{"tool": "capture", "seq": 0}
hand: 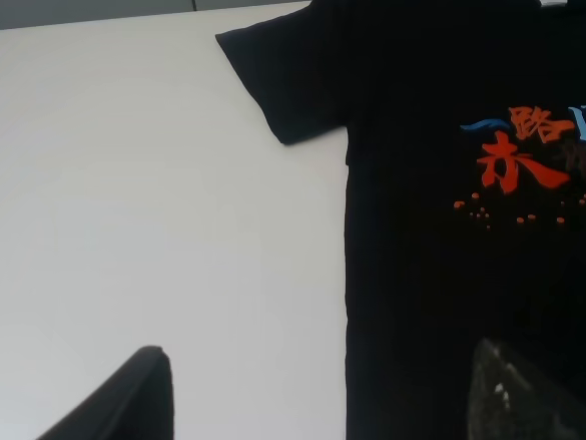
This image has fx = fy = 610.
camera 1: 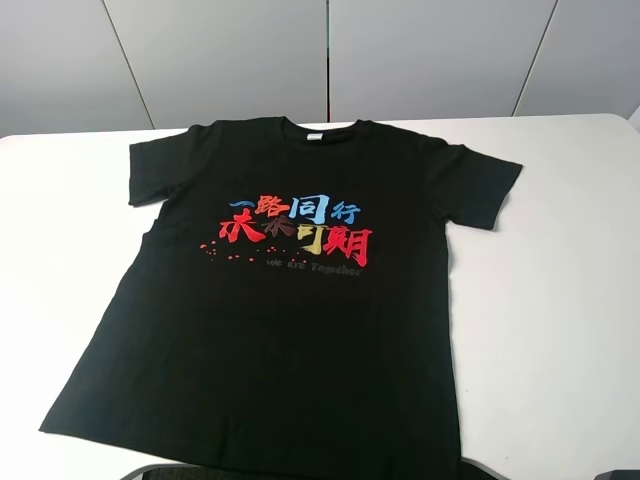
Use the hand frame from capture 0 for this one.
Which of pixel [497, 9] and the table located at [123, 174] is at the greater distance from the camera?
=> pixel [497, 9]
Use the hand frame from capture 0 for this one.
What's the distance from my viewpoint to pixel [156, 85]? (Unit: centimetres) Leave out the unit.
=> 58.4
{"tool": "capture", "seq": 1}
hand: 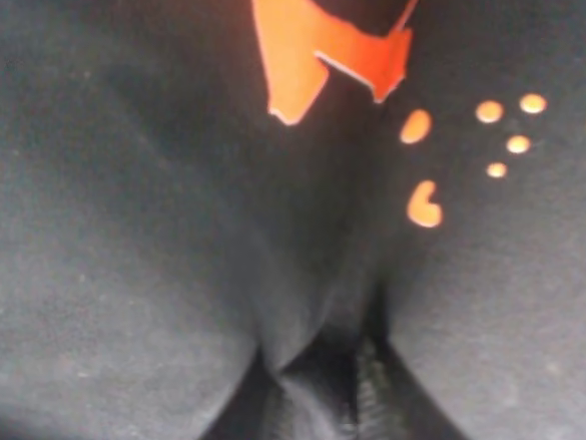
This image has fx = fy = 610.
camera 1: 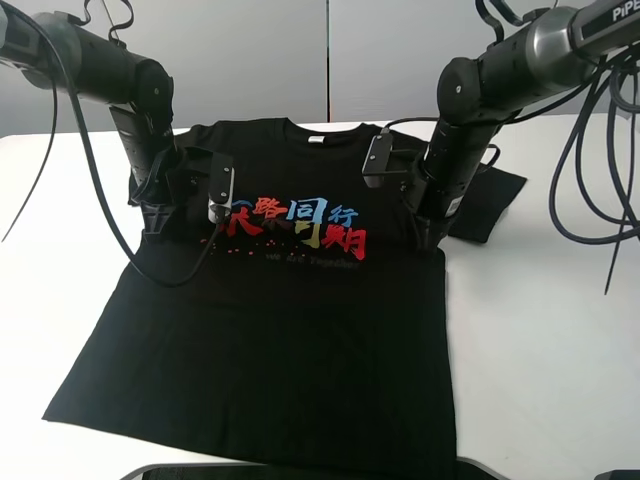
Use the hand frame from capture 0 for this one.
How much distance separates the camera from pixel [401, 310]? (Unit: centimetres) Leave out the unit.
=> 42.0
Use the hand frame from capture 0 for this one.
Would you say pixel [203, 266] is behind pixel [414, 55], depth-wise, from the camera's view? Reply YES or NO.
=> NO
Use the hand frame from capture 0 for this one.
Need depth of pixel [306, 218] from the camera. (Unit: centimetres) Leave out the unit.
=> 48.3
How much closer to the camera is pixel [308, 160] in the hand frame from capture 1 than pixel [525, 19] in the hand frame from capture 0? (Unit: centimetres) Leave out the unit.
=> 52.2
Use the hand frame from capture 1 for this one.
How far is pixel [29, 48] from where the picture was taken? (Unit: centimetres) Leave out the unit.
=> 10.2
